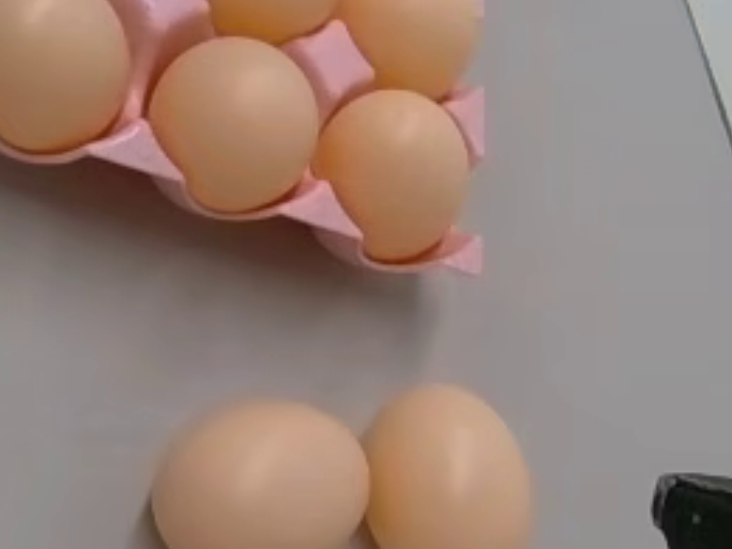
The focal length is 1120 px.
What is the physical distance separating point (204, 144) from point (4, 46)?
46mm

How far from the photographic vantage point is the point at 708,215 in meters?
0.38

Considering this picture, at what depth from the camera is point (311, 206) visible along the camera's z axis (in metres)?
0.26

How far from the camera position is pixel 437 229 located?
0.884 feet

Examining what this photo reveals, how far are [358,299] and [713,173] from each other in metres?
0.17

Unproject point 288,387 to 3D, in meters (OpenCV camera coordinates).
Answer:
(-0.018, 0.027, 0.263)

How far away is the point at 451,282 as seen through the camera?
0.31 metres

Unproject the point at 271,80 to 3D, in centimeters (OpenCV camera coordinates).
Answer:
(-2.1, -4.2, 25.1)

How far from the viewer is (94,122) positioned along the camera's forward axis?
0.778ft

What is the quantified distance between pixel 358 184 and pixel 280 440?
71 mm

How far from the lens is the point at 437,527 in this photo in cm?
23.5

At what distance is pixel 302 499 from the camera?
0.700 ft

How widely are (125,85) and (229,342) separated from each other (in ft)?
0.21

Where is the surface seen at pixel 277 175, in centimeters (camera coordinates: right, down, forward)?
(-2.0, -2.1, 24.8)

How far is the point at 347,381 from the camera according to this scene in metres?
0.27

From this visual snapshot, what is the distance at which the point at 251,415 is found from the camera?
0.22 metres
